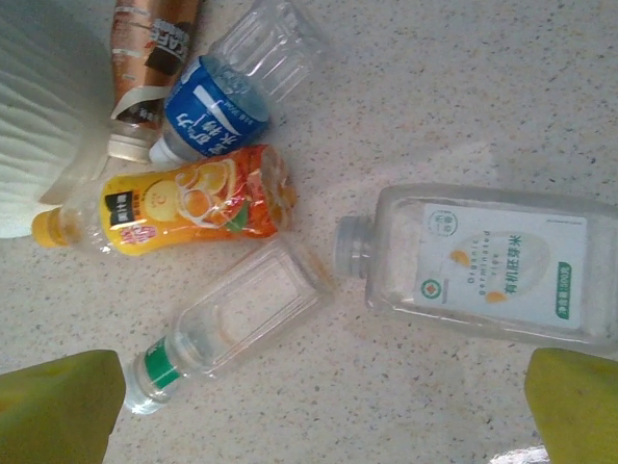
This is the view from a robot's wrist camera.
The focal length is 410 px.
To have a horizontal scan of the image reach the brown bottle at pixel (154, 27) before the flat bottle at pixel (493, 266), should it begin at the left or right edge?
Left.
In image coordinates where x increases rightward, what sign, negative or positive, does the horizontal displacement from the green-capped bottle at pixel (238, 324) to the flat bottle at pixel (493, 266) have?
Positive.
Turned upside down, would this picture show the plastic bottles at pixel (185, 205) on the gripper's left?
No.
